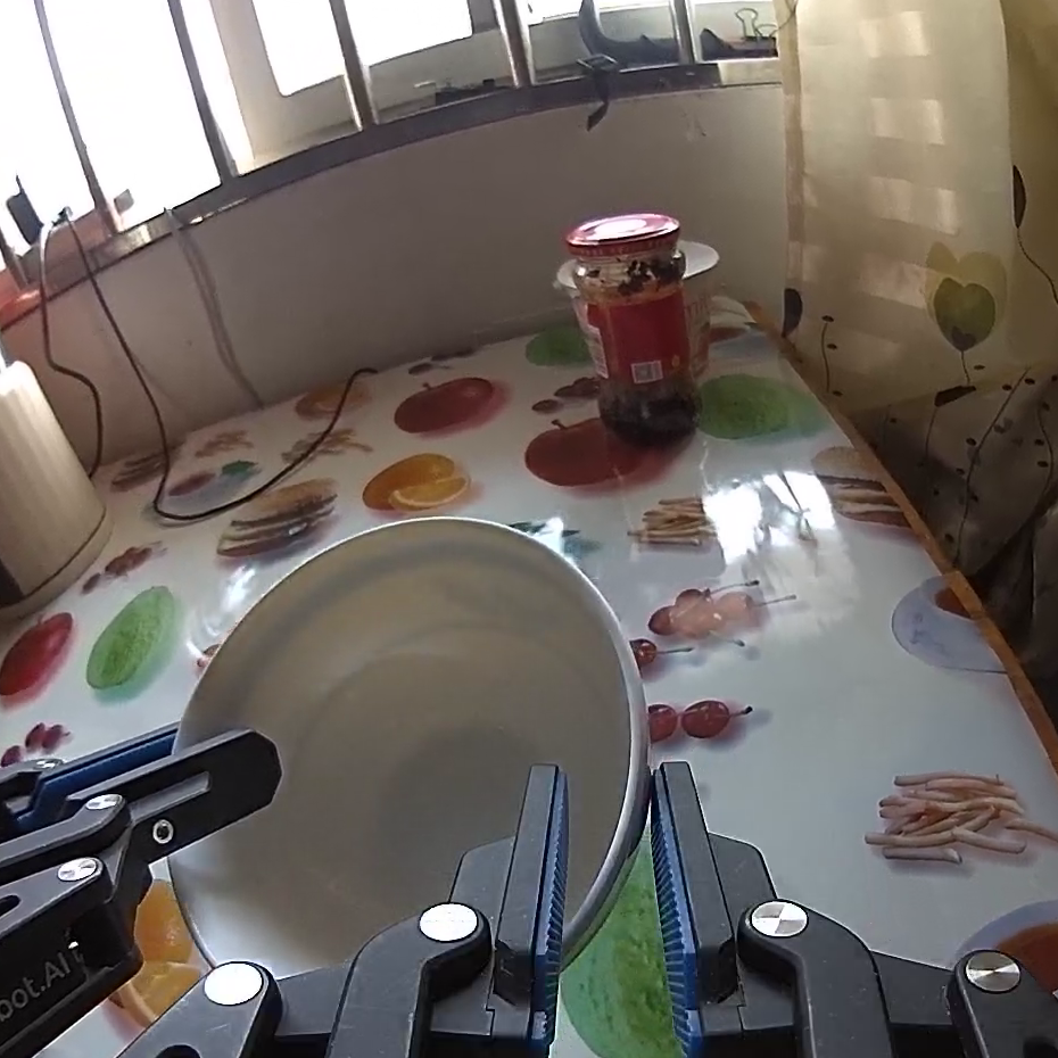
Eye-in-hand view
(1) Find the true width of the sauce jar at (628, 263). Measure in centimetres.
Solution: That'd be about 6.0 centimeters.
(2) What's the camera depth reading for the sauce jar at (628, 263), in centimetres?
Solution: 35.2 centimeters or so.
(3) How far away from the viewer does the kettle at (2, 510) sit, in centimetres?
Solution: Approximately 39.3 centimeters.
